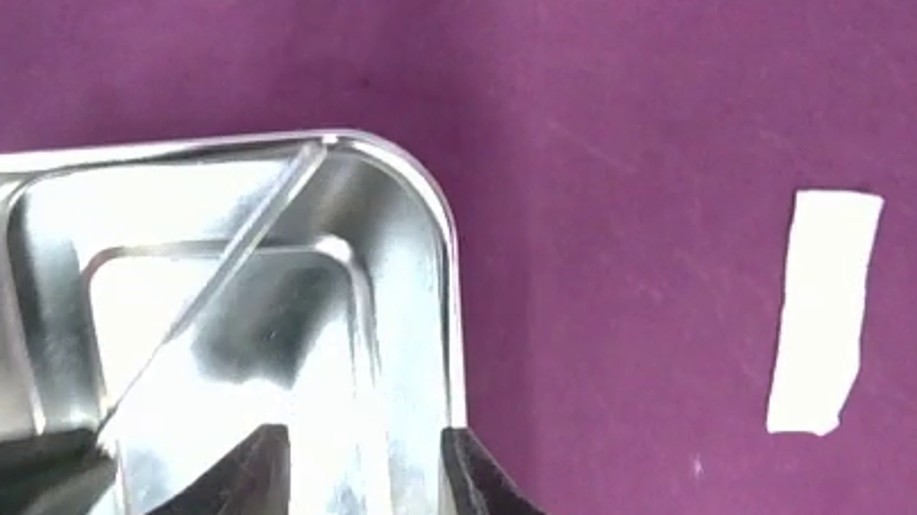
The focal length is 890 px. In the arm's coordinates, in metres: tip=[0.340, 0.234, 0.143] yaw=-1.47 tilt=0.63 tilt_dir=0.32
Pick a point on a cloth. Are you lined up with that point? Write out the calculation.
Cloth: pixel (641, 17)
Going straight down, the gripper lands at: (437, 309)
Offset right in the image ≈ 0.052 m
Offset up in the image ≈ 0.081 m
Image right, in the arm's axes = (cos(yaw), sin(yaw)) = (cos(-1.47), sin(-1.47)) = (0.101, -0.995)
Image up, in the arm's axes = (-sin(yaw), cos(yaw)) = (0.995, 0.101)
Move = offset right · image right + offset up · image up = 0.052 · (0.101, -0.995) + 0.081 · (0.995, 0.101) = (0.086, -0.044) m
New position = tip + move = (0.340, 0.234) + (0.086, -0.044) = (0.426, 0.190) m
Distance to move = √(0.086² + (-0.044)²) = 0.097 m
Lined up (within 0.02 m)? 0.097 ≥ 0.02, so no
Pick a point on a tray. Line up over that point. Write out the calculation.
Tray: pixel (39, 271)
Going straight down, the gripper lands at: (437, 309)
Offset right in the image ≈ -0.130 m
Offset up in the image ≈ 0.005 m
Image right, in the arm's axes = (cos(yaw), sin(yaw)) = (cos(-1.47), sin(-1.47)) = (0.101, -0.995)
Image up, in the arm's axes = (-sin(yaw), cos(yaw)) = (0.995, 0.101)
Move = offset right · image right + offset up · image up = -0.130 · (0.101, -0.995) + 0.005 · (0.995, 0.101) = (-0.008, 0.130) m
New position = tip + move = (0.340, 0.234) + (-0.008, 0.130) = (0.332, 0.364) m
Distance to move = √((-0.008)² + 0.130²) = 0.130 m
Lined up already (within 0.02 m)? 0.130 ≥ 0.02, so no
